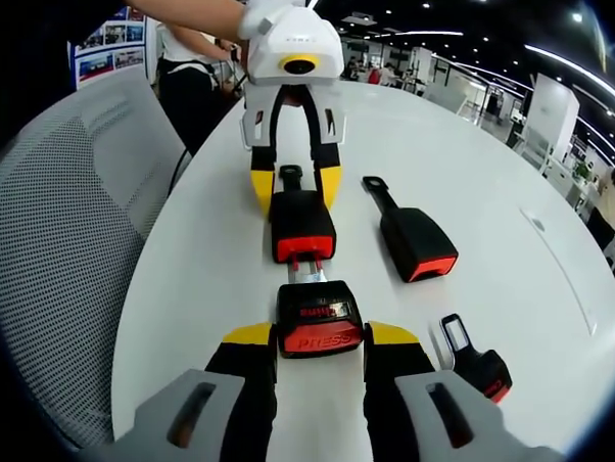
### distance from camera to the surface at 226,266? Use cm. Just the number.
17.2

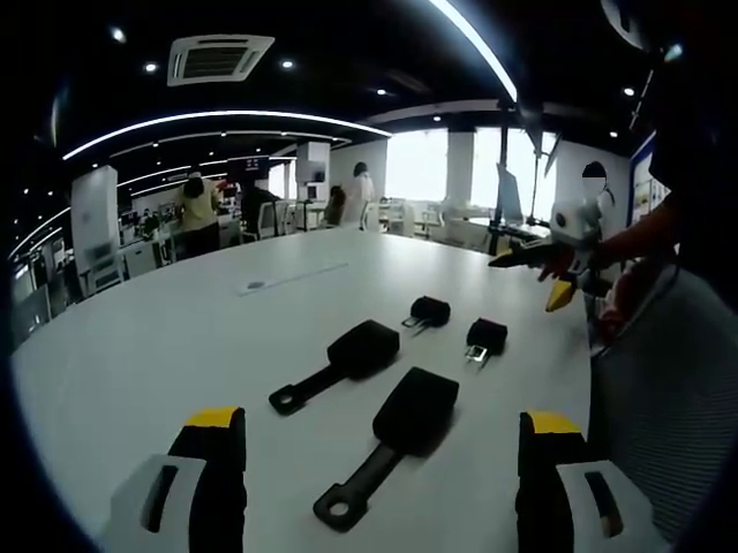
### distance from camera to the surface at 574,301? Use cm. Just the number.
45.9

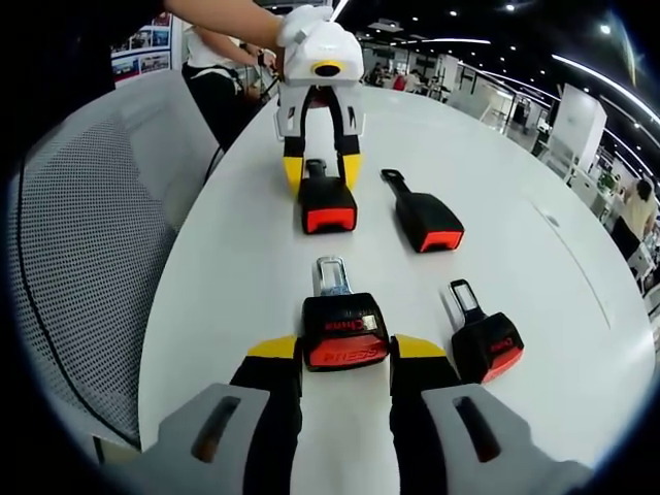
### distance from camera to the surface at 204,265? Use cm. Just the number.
17.6

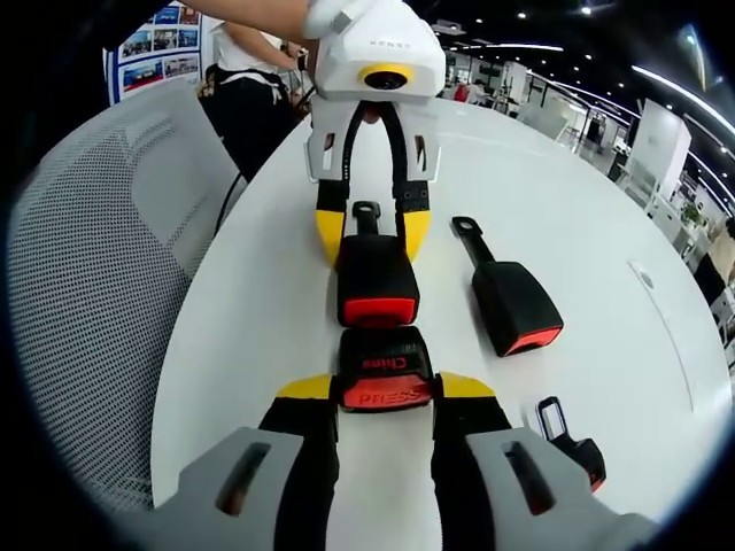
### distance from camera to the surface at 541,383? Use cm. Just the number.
13.9

